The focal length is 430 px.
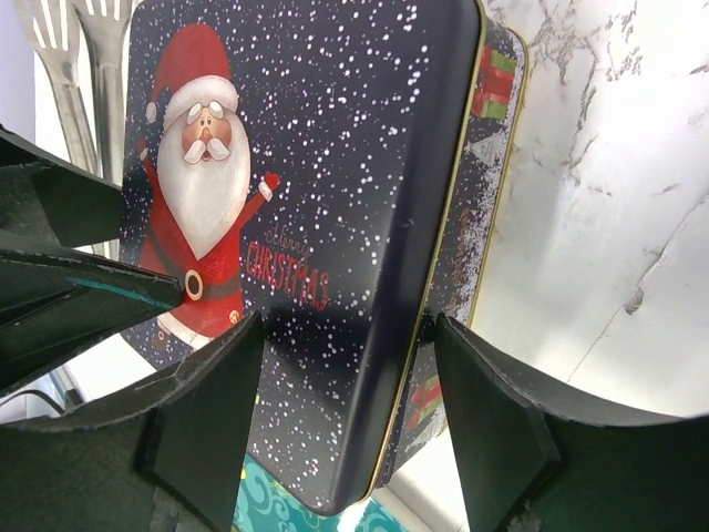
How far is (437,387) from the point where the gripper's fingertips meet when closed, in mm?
43

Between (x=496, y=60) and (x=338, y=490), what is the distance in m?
0.138

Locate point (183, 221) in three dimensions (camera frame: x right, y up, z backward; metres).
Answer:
(-0.070, 0.019, -0.178)

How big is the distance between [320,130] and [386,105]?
0.024 m

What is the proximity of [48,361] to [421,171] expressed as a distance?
0.499 ft

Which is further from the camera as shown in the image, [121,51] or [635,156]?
[121,51]

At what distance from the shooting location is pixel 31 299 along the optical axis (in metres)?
0.150

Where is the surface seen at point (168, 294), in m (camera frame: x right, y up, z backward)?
(-0.076, -0.011, -0.178)

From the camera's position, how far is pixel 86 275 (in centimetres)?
15.6

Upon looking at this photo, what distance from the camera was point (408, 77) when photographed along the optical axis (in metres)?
0.108

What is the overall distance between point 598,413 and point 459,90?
80 mm

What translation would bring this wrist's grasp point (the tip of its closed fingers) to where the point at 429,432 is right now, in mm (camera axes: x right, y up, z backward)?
(32, -44, -20)

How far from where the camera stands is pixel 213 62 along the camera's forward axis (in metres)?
0.159

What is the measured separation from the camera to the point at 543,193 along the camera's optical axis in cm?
14.8

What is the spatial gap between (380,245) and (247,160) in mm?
63

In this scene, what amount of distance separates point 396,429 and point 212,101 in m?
0.135

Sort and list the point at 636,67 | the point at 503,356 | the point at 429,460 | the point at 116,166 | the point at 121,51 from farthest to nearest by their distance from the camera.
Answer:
the point at 116,166, the point at 121,51, the point at 429,460, the point at 636,67, the point at 503,356

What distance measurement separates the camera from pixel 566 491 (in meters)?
0.060

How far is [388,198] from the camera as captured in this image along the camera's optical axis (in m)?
0.115

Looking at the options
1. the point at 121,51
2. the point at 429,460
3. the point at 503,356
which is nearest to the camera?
the point at 503,356

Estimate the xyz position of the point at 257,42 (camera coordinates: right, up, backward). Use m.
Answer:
(-0.031, 0.074, -0.142)

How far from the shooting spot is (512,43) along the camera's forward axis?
129 mm

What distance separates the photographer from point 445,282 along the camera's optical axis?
5.50 inches

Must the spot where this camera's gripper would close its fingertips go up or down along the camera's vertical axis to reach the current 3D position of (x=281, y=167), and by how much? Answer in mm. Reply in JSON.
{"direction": "up", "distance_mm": 53}

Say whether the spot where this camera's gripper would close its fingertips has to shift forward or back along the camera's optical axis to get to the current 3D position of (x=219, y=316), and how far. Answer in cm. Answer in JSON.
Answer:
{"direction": "forward", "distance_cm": 2.1}

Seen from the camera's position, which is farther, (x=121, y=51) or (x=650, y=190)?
(x=121, y=51)

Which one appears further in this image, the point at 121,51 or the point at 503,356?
the point at 121,51
